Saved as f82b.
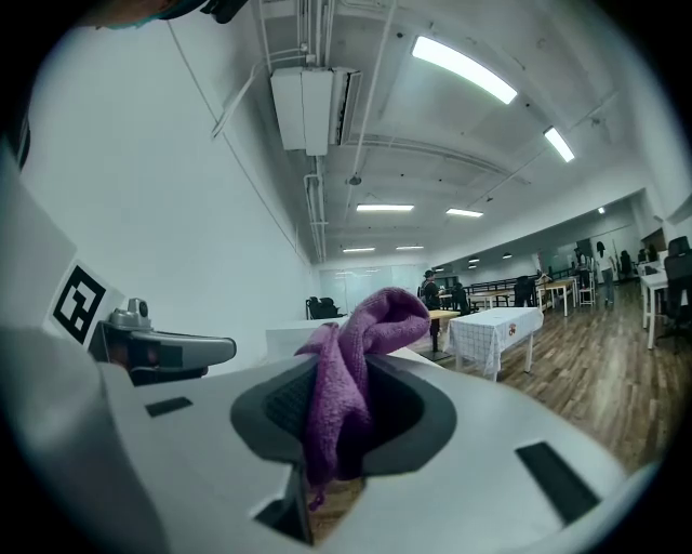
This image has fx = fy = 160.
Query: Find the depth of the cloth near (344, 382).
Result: 8 cm.
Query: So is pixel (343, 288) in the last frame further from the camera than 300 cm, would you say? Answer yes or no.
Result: Yes
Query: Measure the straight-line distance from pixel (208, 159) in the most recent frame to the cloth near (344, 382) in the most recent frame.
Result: Approximately 114 cm.
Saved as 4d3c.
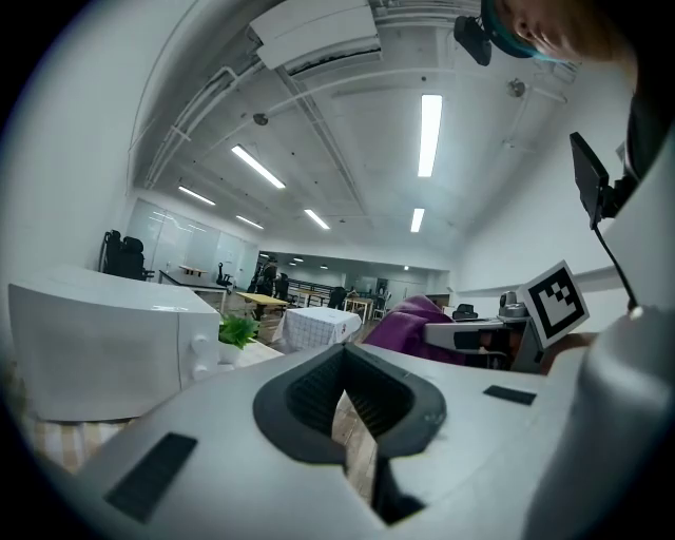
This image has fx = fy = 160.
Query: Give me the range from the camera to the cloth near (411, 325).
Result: 18 cm.
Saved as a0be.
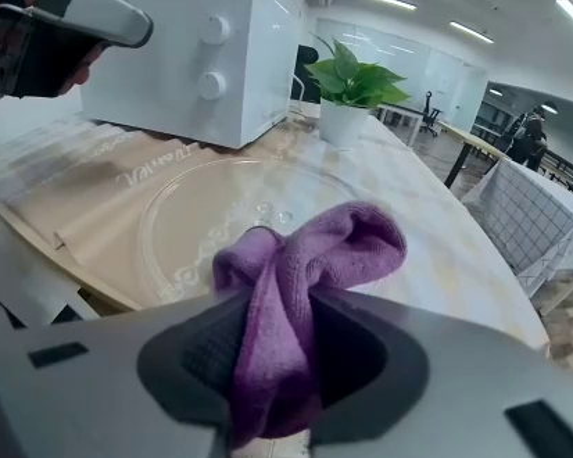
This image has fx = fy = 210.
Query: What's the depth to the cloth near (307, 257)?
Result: Close to 10 cm.
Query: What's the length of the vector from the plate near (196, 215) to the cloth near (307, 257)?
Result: About 15 cm apart.
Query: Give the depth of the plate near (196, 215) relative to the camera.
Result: 21 cm, roughly.
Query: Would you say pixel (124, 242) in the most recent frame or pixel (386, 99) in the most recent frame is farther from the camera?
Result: Pixel (386, 99) in the most recent frame, by depth.
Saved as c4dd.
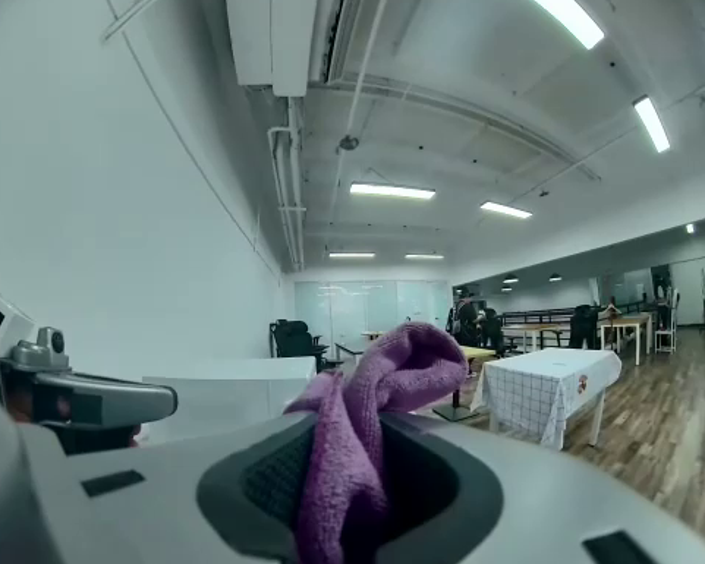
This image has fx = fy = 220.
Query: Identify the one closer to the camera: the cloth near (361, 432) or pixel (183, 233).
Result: The nearer one is the cloth near (361, 432).
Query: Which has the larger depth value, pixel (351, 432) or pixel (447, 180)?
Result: My answer is pixel (447, 180).
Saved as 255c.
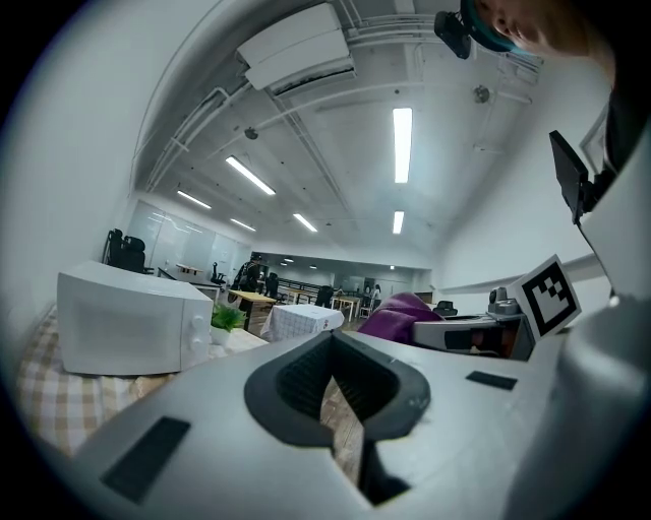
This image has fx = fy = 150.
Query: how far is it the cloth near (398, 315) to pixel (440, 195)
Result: About 382 cm.
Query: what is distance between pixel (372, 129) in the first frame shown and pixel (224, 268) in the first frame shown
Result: 256 cm or so.
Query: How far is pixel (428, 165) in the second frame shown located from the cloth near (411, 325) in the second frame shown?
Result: That's roughly 235 cm.
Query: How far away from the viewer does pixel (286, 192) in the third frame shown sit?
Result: Maybe 26 cm.
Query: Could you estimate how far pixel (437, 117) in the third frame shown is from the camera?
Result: Its depth is about 432 cm.
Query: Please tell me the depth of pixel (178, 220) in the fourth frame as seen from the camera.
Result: About 105 cm.
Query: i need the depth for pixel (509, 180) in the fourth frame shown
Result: 359 cm from the camera.
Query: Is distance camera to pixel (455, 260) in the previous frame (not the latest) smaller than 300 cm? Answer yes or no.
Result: No
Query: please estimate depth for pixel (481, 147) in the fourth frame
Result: Its depth is about 290 cm.
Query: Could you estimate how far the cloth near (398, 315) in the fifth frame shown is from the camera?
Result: 17 cm from the camera.
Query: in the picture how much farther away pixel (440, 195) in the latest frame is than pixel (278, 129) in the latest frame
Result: My estimate is 55 cm.
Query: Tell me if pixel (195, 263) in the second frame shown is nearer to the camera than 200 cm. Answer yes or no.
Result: No
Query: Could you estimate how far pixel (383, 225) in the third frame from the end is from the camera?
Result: The depth is 12 cm.
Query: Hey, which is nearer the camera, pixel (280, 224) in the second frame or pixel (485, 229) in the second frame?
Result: That's pixel (485, 229) in the second frame.
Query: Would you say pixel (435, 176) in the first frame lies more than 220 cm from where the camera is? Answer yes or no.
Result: Yes
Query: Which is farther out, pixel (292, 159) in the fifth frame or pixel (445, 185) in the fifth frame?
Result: Pixel (292, 159) in the fifth frame sits farther back.
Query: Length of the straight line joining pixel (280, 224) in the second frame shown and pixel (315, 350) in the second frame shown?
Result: approx 652 cm
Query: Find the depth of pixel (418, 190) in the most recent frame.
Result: 290 cm.
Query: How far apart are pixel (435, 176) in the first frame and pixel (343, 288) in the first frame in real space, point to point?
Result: Best guess: 422 cm.
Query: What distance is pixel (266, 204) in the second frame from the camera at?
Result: It's about 523 cm away.
